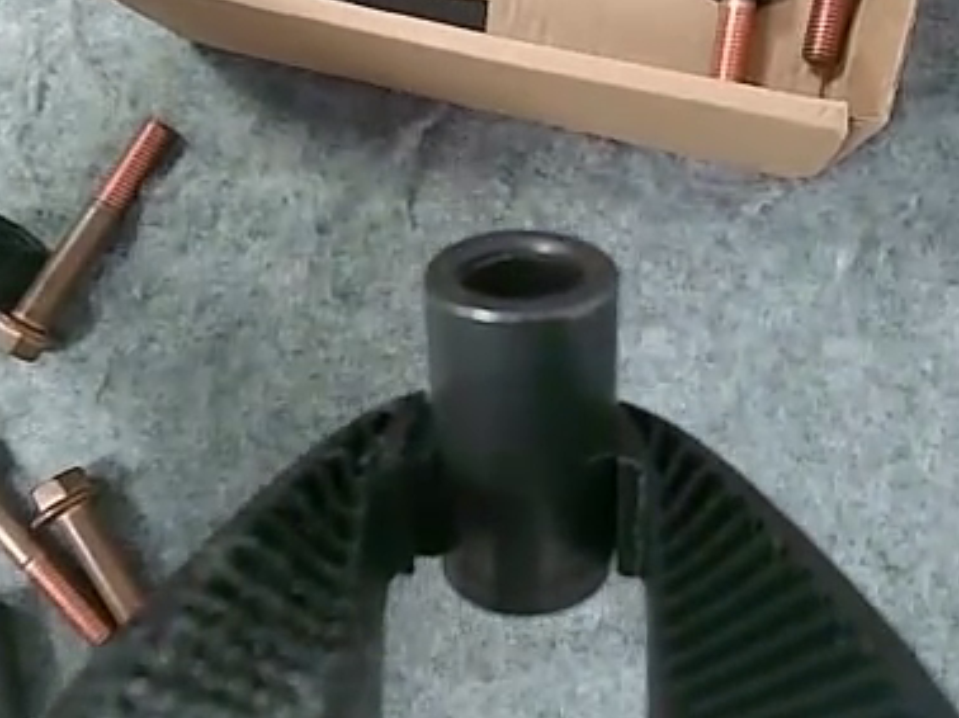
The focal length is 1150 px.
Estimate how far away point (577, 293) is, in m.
0.122
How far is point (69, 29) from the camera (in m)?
0.335
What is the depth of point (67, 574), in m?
0.314
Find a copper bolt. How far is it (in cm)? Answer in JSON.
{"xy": [19, 333], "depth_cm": 31.2}
